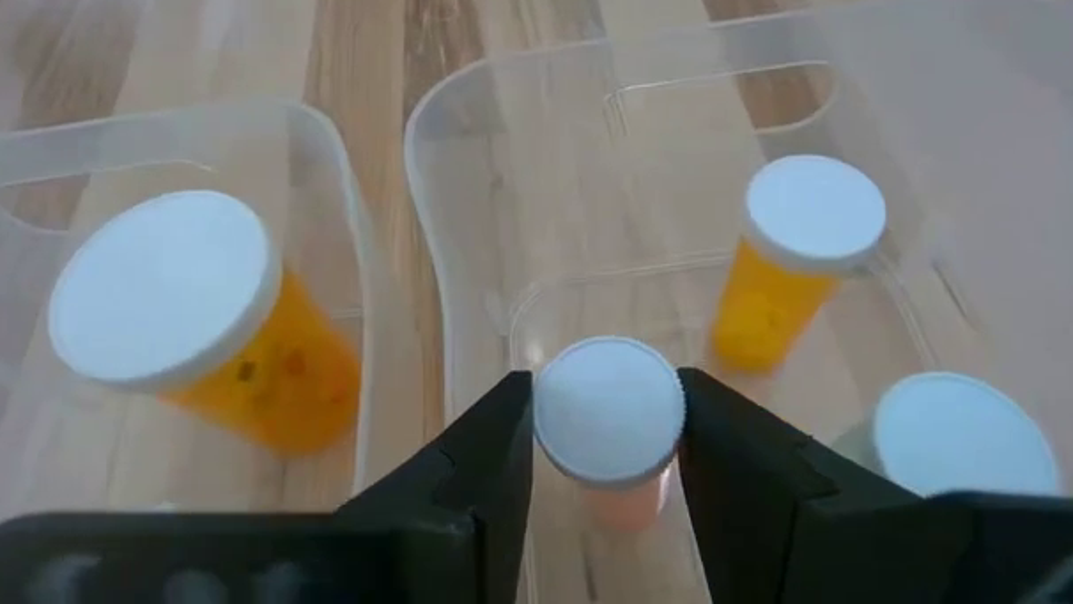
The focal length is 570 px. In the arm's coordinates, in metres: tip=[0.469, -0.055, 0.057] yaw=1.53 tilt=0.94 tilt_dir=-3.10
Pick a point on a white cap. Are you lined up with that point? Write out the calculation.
White cap: pixel (167, 286)
Spot straight below the gripper: (589, 385)
Gap right in the image ≈ -0.083 m
Gap up in the image ≈ 0.019 m
Image right, in the arm's axes = (cos(yaw), sin(yaw)) = (cos(1.53), sin(1.53)) = (0.041, 0.999)
Image up, in the arm's axes = (-sin(yaw), cos(yaw)) = (-0.999, 0.041)
Move = gap right · image right + gap up · image up = -0.083 · (0.041, 0.999) + 0.019 · (-0.999, 0.041) = (-0.022, -0.082) m
Target = tip + move = (0.469, -0.055) + (-0.022, -0.082) = (0.447, -0.137) m
Length of the move = √((-0.022)² + (-0.082)²) = 0.085 m
Lined up (within 0.02 m)? 0.085 ≥ 0.02, so no
